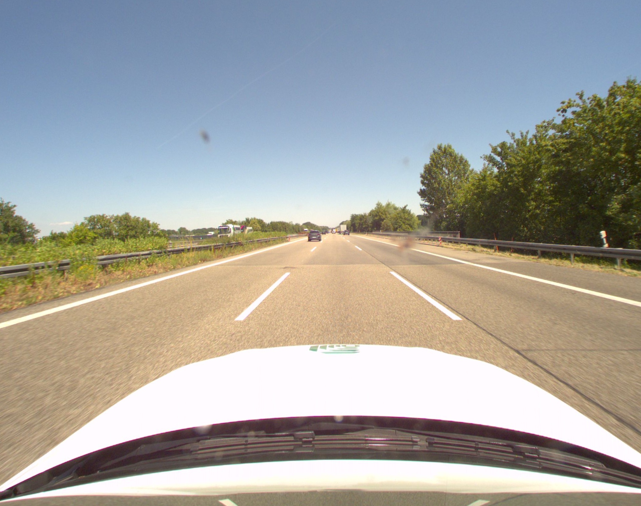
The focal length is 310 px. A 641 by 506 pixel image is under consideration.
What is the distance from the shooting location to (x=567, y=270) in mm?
10612

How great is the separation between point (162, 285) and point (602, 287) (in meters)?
11.6

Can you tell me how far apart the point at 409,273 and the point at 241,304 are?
6199mm

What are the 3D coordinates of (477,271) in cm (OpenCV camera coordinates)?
(555, 63, 1084)

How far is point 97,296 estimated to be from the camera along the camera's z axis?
7.78m

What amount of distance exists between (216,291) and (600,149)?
52.6 ft

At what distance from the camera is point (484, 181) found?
2445 centimetres

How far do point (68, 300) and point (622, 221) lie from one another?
19454 millimetres

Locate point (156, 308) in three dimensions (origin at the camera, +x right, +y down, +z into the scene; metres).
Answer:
(-3.33, 1.09, 6.57)

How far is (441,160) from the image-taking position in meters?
34.7

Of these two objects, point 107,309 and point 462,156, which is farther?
point 462,156

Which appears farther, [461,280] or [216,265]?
[216,265]

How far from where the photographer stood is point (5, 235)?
102 ft

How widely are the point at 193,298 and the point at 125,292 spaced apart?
2317 mm

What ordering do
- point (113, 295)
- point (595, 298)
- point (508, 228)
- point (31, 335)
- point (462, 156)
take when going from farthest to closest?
point (462, 156)
point (508, 228)
point (113, 295)
point (595, 298)
point (31, 335)

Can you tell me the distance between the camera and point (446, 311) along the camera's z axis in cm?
576

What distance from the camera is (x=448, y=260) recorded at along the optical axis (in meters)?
14.9

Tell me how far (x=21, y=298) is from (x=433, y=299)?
374 inches

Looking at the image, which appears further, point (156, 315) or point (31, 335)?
point (156, 315)

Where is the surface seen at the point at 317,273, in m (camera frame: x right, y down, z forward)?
(-0.09, 0.69, 11.38)

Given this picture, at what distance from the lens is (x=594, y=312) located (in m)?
5.42

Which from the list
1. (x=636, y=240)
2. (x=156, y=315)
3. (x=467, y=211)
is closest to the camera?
(x=156, y=315)

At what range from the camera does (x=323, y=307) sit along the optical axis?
6357mm
